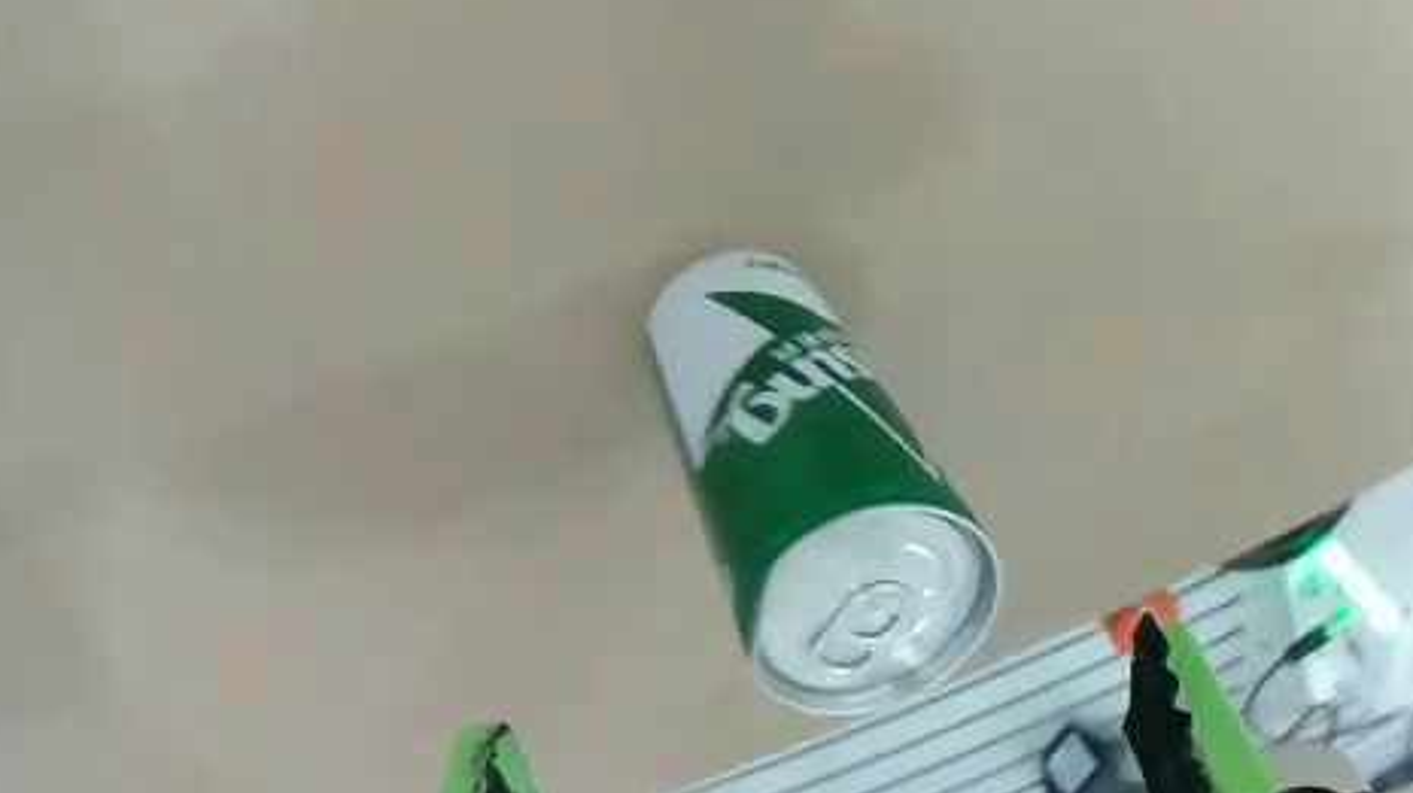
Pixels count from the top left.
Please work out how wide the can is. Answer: About 46 millimeters.
